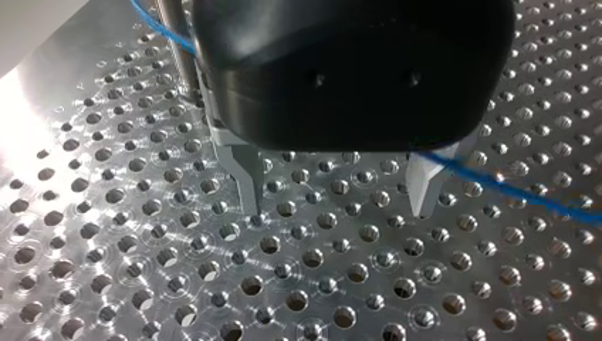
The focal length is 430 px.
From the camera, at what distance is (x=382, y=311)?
175 mm

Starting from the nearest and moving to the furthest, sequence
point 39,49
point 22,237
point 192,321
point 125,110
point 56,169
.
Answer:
point 192,321 < point 22,237 < point 56,169 < point 125,110 < point 39,49

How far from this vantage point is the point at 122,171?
0.218 m

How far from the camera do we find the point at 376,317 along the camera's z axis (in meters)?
0.173

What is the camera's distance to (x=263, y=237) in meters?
0.195

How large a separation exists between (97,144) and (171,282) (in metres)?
0.093

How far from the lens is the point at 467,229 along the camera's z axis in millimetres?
197

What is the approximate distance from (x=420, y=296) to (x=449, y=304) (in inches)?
0.52

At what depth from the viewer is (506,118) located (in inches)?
9.25

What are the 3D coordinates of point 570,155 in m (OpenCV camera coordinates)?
(0.134, -0.014, 0.219)

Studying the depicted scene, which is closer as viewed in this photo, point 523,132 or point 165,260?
point 165,260

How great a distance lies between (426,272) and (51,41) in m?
0.268

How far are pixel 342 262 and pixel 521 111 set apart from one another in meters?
0.137

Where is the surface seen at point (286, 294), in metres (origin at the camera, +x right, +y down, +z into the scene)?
(-0.008, 0.046, 0.179)

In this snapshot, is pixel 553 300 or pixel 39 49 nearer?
pixel 553 300

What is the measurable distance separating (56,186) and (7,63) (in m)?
0.114

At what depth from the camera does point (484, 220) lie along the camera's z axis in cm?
19.8

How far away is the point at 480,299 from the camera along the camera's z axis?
6.98 inches

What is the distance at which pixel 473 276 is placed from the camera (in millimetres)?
183

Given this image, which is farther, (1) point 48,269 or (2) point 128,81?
(2) point 128,81

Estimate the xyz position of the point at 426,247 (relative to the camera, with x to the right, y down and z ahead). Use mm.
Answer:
(53, 28, 191)

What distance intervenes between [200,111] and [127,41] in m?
0.083

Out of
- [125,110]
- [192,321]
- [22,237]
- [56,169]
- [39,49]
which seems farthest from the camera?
[39,49]
